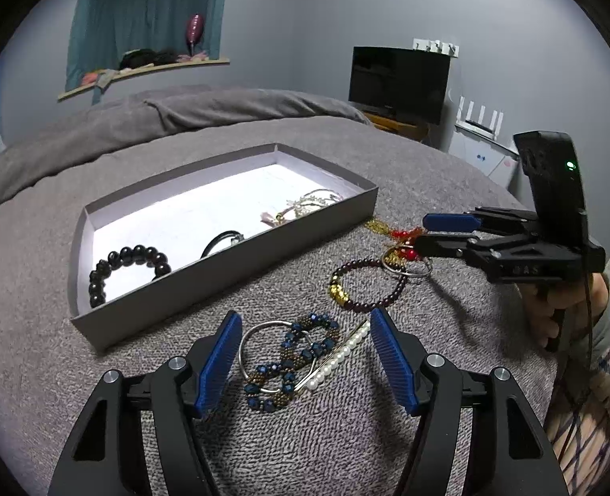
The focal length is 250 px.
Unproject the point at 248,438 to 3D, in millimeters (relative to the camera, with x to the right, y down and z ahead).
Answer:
(-28, 92, 90)

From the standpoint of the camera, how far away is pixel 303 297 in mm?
167

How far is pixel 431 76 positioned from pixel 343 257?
4.666 ft

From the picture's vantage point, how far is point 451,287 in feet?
0.62

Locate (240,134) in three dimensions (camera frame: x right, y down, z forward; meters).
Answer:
(-0.160, -0.280, 0.545)

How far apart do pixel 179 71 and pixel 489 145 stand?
236.1 centimetres

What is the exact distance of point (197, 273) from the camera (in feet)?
0.47

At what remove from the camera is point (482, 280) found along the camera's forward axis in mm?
204

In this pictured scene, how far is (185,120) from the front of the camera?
1.891 feet

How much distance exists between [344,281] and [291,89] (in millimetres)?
2650

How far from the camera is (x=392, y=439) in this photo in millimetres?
95

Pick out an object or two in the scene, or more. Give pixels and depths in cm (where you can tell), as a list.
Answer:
- black bead bracelet (128, 268)
- TV (399, 84): 117.6 cm
- blue bead bracelet (295, 363)
- dark red bead bracelet (371, 284)
- grey box (228, 268): 15.9 cm
- router (483, 116): 93.3 cm

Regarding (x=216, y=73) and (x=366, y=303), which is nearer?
(x=366, y=303)

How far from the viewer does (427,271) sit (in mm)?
196

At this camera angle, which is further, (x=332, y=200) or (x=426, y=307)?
(x=332, y=200)

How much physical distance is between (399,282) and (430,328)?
0.04 metres

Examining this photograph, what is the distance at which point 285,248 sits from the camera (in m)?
0.19

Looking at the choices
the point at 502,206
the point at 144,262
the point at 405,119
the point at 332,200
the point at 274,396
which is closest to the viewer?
the point at 274,396
